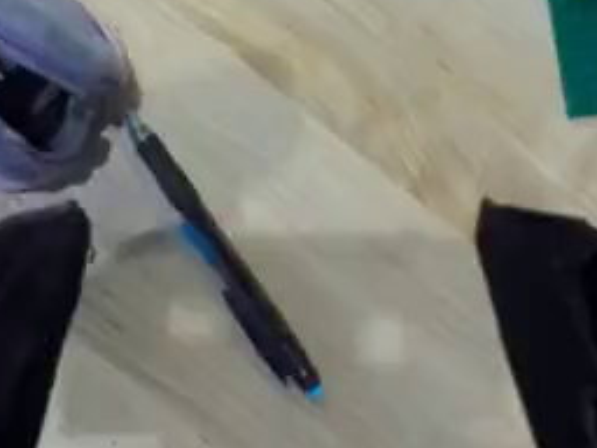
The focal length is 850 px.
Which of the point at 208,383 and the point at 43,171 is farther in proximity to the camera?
the point at 208,383

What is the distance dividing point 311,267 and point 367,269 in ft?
0.082

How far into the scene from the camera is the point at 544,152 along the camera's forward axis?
0.396 m

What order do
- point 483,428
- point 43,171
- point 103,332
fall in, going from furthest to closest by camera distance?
point 483,428, point 103,332, point 43,171

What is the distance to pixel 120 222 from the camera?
1.184ft

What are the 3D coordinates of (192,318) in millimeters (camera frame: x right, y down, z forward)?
(-45, 40, 366)

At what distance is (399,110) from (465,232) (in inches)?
2.45

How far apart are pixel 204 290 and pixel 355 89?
4.38 inches

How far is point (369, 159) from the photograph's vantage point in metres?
0.381

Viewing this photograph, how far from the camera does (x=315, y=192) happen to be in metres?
0.376

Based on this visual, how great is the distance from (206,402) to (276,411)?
0.100ft

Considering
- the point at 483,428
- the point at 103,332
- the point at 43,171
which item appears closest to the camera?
the point at 43,171

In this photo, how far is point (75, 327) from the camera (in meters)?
0.357

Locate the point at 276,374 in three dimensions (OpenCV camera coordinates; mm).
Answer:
(-10, 64, 367)

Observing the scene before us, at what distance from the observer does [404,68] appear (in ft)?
1.261

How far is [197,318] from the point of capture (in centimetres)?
36.6

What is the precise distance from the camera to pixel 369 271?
0.380 metres

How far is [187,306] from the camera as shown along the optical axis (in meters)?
0.366

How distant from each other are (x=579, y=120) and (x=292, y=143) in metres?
0.136

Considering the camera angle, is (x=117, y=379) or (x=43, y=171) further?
(x=117, y=379)

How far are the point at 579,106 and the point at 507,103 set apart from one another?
35mm

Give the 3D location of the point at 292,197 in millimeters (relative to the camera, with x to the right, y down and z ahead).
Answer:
(-3, -12, 374)

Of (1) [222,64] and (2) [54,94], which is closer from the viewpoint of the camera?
(2) [54,94]
